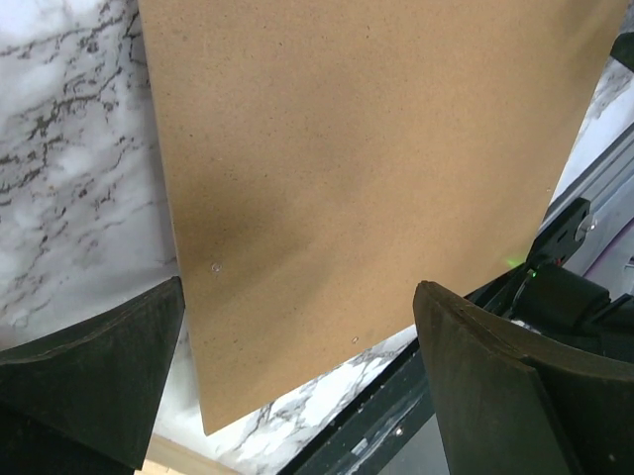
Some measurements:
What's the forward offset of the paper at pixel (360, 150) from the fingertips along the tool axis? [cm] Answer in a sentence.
Along where the gripper points, the separation between its tips and the paper is 6.5 cm.
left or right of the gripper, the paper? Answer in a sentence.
To center on the paper, the arm must translate right.
